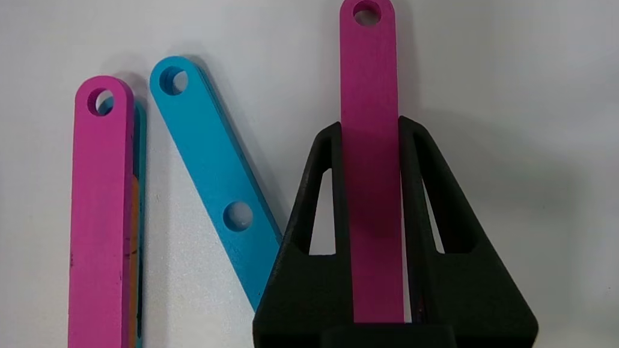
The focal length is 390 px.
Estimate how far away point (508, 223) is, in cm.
12.4
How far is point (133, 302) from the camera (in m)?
0.133
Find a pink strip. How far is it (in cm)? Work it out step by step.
Location: (103, 154)
Edges: (71, 215), (130, 217)
Apparent size = sqrt((130 - 71)**2 + (217 - 215)**2) = 59 px
Real size ~ 2.0 cm
Distance from the camera = focal length * real size / apparent size = 390 * 2.0 / 59 = 13.2 cm
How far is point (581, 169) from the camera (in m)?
0.122
